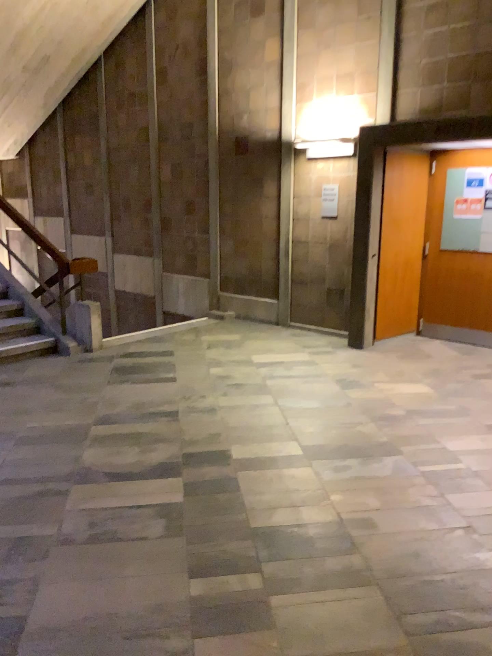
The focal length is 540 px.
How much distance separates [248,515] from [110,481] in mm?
833

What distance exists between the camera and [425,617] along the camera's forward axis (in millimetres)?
2031

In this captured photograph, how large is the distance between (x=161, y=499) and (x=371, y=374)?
259cm

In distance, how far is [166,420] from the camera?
3.89m

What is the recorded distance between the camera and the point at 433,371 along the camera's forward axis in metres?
4.95

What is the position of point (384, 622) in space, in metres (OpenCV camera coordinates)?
(0.51, 1.11, 2.00)

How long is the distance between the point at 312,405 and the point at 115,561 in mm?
2144

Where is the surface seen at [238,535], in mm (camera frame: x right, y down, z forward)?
(-31, 997, 2527)

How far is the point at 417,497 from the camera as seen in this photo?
2854 mm

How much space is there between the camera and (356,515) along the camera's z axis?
2.69 metres

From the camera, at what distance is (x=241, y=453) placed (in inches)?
133

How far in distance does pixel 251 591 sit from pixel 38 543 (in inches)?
39.7

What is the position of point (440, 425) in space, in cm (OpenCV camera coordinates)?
(136, 73, 379)

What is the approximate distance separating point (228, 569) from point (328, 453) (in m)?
1.24

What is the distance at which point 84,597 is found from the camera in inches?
83.7

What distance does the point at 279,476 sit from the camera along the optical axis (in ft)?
10.1

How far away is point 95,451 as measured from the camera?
3.39 meters
